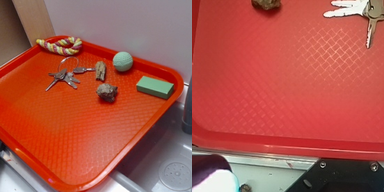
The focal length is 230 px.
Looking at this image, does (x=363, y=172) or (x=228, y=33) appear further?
(x=228, y=33)

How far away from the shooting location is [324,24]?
0.285m

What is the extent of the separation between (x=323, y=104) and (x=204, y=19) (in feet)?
0.633

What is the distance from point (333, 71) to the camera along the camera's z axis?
281 mm

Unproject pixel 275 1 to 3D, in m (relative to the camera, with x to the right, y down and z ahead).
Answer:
(-0.016, -0.113, 0.271)

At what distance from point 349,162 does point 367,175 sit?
0.025 m

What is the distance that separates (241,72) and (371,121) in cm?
17.3

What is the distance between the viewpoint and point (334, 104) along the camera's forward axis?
279 mm

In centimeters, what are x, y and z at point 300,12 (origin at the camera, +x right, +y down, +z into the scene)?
(1.5, -10.7, 29.1)

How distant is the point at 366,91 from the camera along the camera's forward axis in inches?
10.80

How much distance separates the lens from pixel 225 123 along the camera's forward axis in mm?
300

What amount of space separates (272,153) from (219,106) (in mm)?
90

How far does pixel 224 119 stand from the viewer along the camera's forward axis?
300mm

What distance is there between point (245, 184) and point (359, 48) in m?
0.222

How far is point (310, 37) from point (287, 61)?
0.042 metres

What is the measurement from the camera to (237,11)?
0.303m

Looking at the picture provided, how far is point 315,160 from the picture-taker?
0.283 metres

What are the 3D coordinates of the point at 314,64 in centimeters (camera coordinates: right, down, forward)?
(3.2, -3.9, 28.5)

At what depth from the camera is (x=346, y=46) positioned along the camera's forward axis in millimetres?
280
